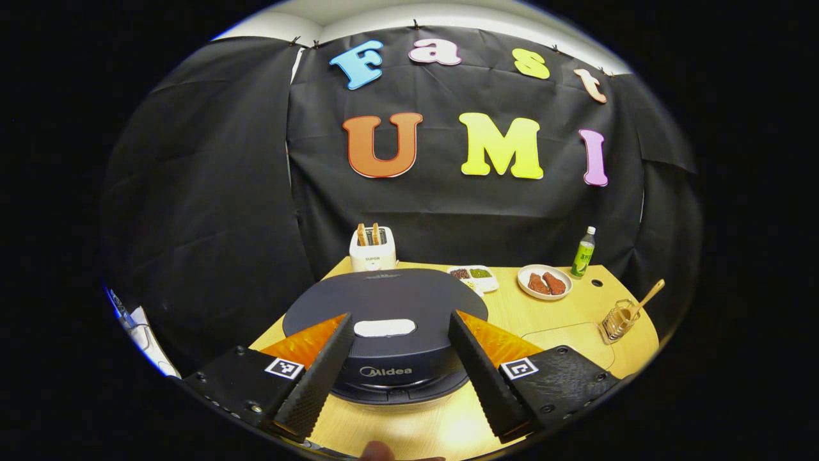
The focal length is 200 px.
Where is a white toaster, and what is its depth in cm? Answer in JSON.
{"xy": [373, 251], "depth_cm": 48.9}
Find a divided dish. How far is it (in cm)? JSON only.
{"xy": [475, 275], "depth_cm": 60.3}
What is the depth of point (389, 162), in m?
0.709
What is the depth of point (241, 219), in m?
0.567
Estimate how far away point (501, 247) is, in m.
0.765
